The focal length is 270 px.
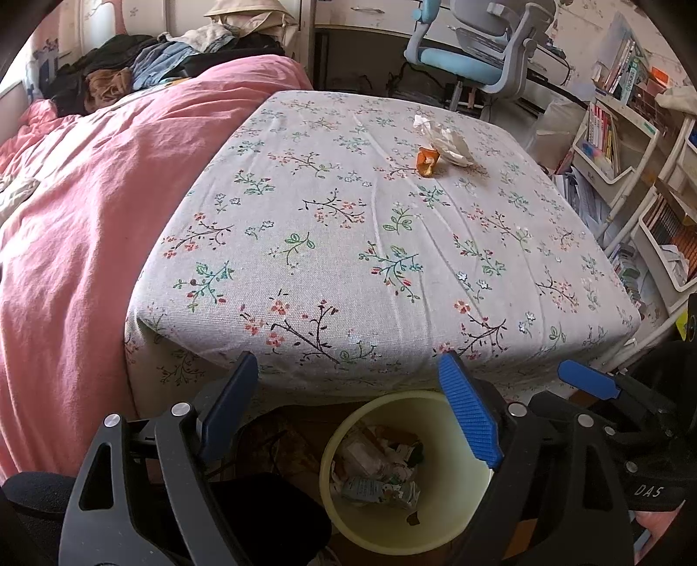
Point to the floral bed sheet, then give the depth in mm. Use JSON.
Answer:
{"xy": [349, 244], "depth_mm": 193}

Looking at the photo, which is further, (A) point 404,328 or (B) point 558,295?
(B) point 558,295

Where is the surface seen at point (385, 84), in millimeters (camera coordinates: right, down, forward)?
(227, -1177, 1258)

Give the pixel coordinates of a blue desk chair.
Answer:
(471, 57)

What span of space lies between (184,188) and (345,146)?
19.0 centimetres

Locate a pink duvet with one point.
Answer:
(87, 209)

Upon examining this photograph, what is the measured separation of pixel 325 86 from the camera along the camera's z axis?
1.250 m

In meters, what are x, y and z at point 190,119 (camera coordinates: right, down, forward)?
(-0.214, -0.224, 0.269)

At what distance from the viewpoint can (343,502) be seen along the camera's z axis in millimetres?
340

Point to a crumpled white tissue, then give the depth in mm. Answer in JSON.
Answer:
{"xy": [448, 142], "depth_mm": 250}

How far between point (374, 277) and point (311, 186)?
114mm

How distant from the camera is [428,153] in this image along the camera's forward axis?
0.881 feet

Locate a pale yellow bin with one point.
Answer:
[453, 514]

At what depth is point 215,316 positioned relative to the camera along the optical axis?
14.8 cm

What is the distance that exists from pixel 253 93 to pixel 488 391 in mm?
530

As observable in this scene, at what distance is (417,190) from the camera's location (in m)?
0.249

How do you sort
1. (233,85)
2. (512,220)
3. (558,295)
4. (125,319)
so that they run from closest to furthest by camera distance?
(125,319) → (558,295) → (512,220) → (233,85)

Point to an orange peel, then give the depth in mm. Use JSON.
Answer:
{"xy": [426, 162], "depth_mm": 263}

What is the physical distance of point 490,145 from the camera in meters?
0.369

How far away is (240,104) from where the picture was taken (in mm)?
343

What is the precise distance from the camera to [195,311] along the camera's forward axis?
0.147 m

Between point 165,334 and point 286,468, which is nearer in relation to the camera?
point 165,334

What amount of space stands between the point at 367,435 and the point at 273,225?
0.442 m
